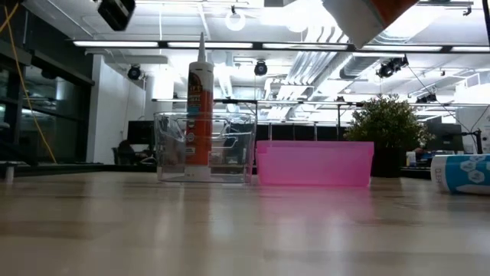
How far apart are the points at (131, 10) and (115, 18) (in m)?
0.037
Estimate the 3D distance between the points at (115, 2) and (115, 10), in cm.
1.3
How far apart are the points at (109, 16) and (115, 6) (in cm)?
2.7
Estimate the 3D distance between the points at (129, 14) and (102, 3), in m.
0.033
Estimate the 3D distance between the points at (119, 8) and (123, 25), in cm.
2.7
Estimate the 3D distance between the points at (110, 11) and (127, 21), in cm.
3.0
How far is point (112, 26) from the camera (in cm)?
33.8
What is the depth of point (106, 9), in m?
0.313
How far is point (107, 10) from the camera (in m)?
0.313
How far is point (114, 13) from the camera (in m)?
0.321
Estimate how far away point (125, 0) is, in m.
0.359
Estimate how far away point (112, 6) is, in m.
0.339
